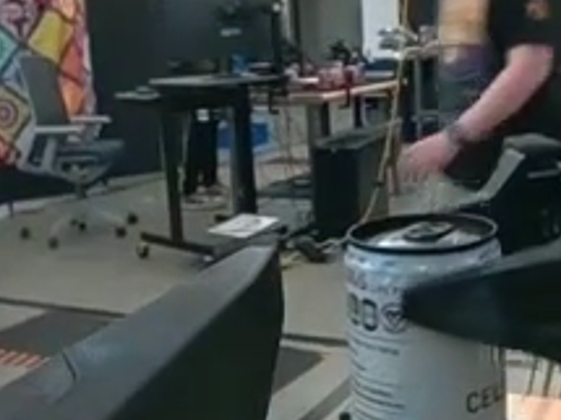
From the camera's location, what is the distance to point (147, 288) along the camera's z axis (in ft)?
13.357

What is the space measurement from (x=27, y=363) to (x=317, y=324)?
1065mm

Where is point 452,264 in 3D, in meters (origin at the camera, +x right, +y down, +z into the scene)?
(0.058, 0.018, 0.279)

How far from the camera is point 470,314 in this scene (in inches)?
10.53

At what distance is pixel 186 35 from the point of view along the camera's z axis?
14.251ft

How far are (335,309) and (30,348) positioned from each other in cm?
117.6

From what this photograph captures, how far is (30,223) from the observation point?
5394 millimetres

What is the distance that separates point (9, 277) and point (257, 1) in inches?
70.73

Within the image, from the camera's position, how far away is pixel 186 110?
4416 mm

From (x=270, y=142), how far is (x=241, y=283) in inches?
219.93

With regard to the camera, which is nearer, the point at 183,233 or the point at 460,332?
the point at 460,332

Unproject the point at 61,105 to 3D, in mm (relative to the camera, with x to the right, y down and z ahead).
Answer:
(-1298, -648, 5452)

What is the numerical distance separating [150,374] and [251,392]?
0.082 ft

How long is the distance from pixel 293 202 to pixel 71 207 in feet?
4.933

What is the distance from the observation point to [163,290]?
13.162 feet

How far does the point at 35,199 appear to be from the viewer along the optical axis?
5.600 metres

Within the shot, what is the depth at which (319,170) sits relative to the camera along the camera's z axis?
4597mm

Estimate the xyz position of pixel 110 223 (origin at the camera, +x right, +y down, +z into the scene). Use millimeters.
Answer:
(-955, 64, 5239)

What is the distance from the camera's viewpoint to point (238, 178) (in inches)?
184.94
